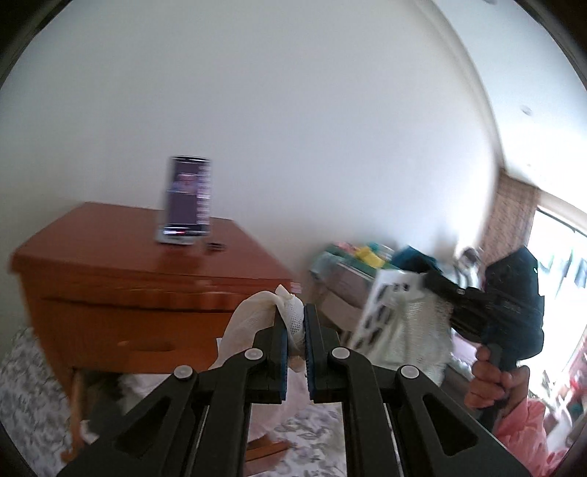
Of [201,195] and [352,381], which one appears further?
[201,195]

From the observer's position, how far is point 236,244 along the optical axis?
470 millimetres

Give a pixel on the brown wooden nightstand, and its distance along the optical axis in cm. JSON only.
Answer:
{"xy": [121, 293], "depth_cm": 24.2}

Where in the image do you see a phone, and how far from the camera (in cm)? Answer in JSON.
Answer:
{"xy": [187, 200], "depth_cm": 36.5}

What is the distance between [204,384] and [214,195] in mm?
628

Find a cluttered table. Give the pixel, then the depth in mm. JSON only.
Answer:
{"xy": [352, 264], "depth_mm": 785}

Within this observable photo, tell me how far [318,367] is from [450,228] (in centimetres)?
199.3

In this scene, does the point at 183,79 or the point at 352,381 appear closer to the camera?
the point at 352,381

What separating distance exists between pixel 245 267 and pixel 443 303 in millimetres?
300

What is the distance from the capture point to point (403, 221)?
3.719 ft

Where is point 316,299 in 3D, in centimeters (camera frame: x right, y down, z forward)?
(10.2, 21.5, 97.3)

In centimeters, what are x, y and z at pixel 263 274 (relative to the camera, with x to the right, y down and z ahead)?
(-4.8, 3.8, 36.5)

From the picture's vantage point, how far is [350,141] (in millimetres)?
791

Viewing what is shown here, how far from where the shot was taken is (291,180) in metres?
0.733

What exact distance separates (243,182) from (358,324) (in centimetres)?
60.8

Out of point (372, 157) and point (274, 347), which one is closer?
point (274, 347)

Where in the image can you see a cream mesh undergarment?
[253, 323]

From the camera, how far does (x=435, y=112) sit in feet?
3.309

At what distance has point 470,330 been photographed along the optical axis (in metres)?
0.173

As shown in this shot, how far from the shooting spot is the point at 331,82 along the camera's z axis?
658mm

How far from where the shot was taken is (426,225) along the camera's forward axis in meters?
1.289

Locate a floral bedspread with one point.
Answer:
(22, 389)
